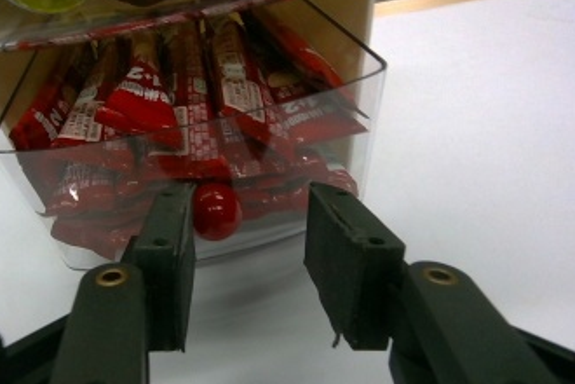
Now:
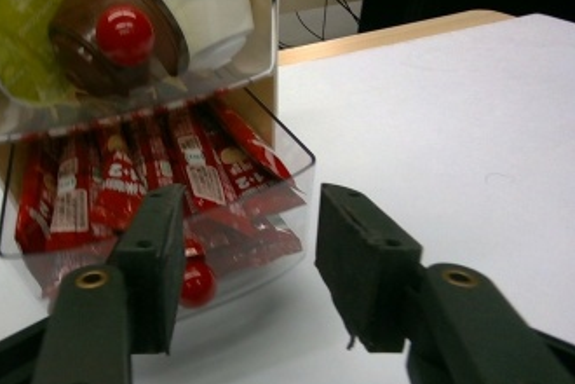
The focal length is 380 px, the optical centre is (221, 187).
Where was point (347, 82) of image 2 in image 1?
[450, 38]
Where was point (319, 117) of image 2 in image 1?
[411, 77]
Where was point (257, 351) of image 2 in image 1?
[311, 368]
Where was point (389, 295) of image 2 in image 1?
on the gripper
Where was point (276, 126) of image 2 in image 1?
[367, 60]
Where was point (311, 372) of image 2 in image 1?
out of view
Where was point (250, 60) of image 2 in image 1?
out of view
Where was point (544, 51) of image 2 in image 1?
out of view
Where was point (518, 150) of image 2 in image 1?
out of view
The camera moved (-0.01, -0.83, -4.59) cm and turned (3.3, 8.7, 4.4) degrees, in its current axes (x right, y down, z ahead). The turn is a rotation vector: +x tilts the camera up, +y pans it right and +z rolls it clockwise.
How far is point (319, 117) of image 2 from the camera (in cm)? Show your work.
Match in image 1: (411, 77)
Lens distortion: small
Corrected for the turn = (411, 77) rotated by (-3.3, -8.7, -4.4) degrees = (334, 95)
Parallax in y = 95 − 117 = -22 px
Pixels from centre = 95 − 187 = -92 px
Depth = (focal length × move down − pixels from centre × move ahead) ÷ parallax = (380 × (-0.83) − (-92) × (-4.59)) ÷ (-22) = (-315.4 − 422.28) ÷ (-22) = -737.68 ÷ (-22) = 33.5 cm
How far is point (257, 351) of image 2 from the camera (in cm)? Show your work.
Match in image 1: (311, 368)
Lens distortion: small
Corrected for the turn = (311, 368) rotated by (-3.3, -8.7, -4.4) degrees = (268, 385)
Parallax in y = 385 − 351 = 34 px
Pixels from centre = 385 − 187 = 198 px
Depth = (focal length × move down − pixels from centre × move ahead) ÷ parallax = (380 × (-0.83) − 198 × (-4.59)) ÷ 34 = (-315.4 − (-908.82)) ÷ 34 = 593.42 ÷ 34 = 17.5 cm
